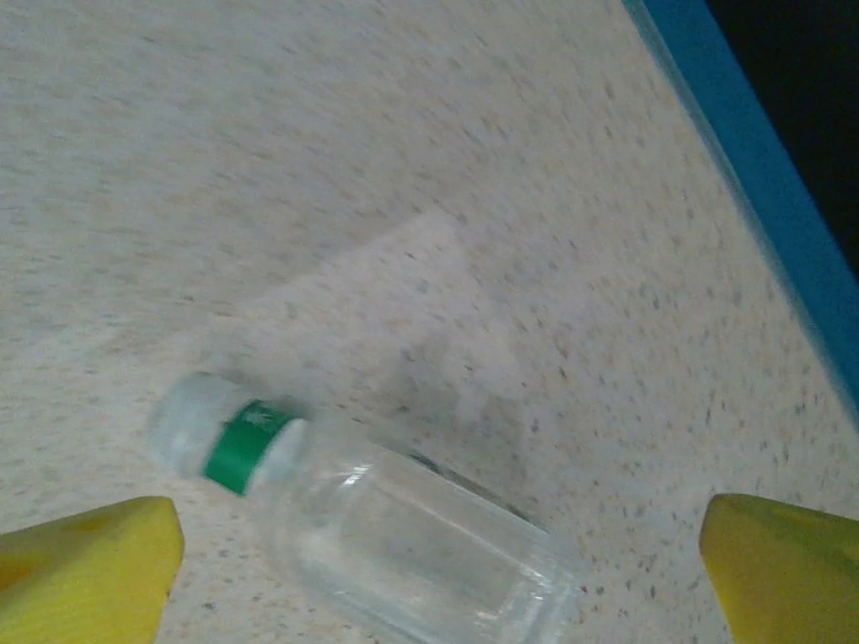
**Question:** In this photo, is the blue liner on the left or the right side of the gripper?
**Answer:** Right

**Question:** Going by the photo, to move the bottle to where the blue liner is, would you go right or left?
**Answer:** Right

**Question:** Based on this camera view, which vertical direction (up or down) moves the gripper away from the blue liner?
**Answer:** Down

